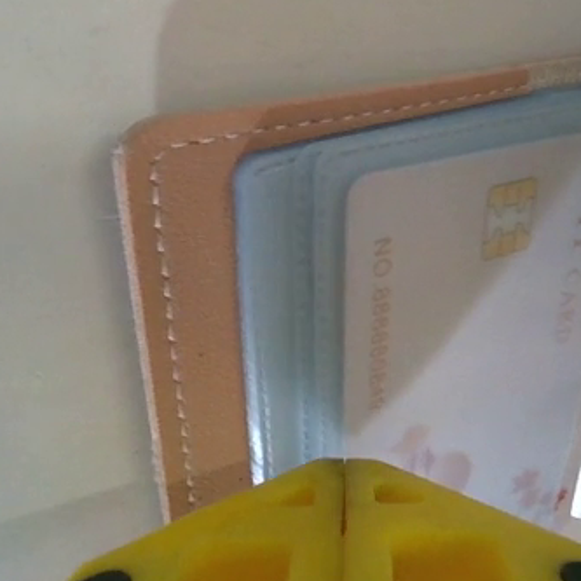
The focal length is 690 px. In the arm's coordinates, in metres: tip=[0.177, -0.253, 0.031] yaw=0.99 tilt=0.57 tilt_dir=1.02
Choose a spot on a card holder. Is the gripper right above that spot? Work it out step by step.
Card holder: at (196, 313)
Where the gripper would land: (322, 467)
Offset right in the image ≈ -0.014 m
Offset up in the image ≈ 0.029 m
Image right, in the arm's axes = (cos(yaw), sin(yaw)) = (cos(0.99), sin(0.99)) = (0.549, 0.836)
Image up, in the arm's axes = (-sin(yaw), cos(yaw)) = (-0.836, 0.549)
Move = offset right × image right + offset up × image up = -0.014 × (0.549, 0.836) + 0.029 × (-0.836, 0.549) = (-0.032, 0.004) m
New position = tip + move = (0.177, -0.253) + (-0.032, 0.004) = (0.145, -0.249) m
Length of the move = √((-0.032)² + 0.004²) = 0.032 m
Lined up (within 0.02 m)? 0.032 ≥ 0.02, so no
